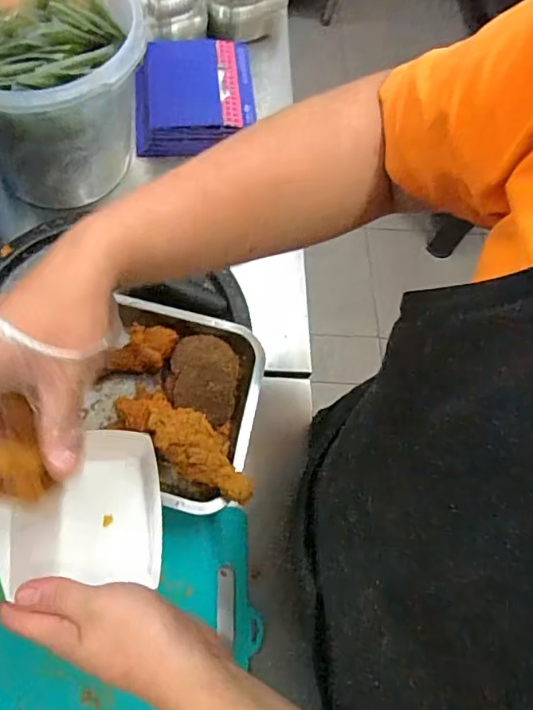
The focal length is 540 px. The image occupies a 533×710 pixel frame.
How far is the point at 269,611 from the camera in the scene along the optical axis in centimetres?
60.3

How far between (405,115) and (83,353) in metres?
0.257

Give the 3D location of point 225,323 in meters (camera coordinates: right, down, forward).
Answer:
(-0.054, -0.039, 0.611)

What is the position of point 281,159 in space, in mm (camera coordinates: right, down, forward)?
(6, -138, 373)

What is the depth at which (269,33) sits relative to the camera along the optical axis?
0.910 metres

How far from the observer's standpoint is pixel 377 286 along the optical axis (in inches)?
64.69

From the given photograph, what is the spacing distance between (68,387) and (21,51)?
21.67 inches

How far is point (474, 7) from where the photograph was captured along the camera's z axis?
241.0 centimetres

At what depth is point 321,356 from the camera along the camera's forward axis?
1.633 meters

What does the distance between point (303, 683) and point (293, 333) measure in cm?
39.4

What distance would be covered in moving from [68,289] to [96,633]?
8.61 inches

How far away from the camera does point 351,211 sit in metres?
0.422

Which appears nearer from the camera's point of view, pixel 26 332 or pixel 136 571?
pixel 26 332

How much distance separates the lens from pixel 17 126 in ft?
1.881

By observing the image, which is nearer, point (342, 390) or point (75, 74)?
point (75, 74)

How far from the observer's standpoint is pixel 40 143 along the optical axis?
1.990 feet

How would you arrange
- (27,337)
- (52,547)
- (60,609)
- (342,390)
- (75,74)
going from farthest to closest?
(342,390) > (75,74) > (52,547) > (60,609) > (27,337)

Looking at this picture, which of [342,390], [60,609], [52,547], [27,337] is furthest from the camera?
[342,390]

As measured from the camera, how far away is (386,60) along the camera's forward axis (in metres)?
2.459

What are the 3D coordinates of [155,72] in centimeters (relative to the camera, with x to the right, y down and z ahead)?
(-18.3, -45.5, 81.6)

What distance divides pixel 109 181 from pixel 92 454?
1.478ft

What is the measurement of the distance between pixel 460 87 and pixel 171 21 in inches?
25.92

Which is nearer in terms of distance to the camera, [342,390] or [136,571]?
[136,571]
